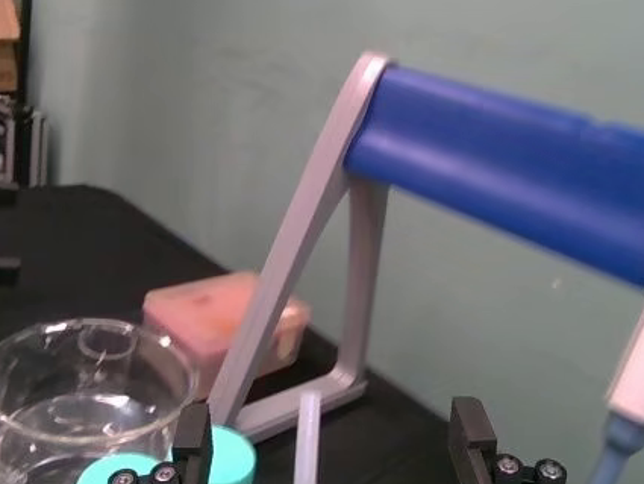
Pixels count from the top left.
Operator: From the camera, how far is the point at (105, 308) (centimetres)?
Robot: 54.8 centimetres
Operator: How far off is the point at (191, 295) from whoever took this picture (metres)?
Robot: 0.497 metres
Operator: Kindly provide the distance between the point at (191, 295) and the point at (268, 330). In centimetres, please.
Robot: 13.3 centimetres
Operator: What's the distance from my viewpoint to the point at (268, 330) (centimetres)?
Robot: 38.8 centimetres
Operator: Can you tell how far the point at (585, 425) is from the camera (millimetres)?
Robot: 708 millimetres
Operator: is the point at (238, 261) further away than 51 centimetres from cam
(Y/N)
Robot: Y
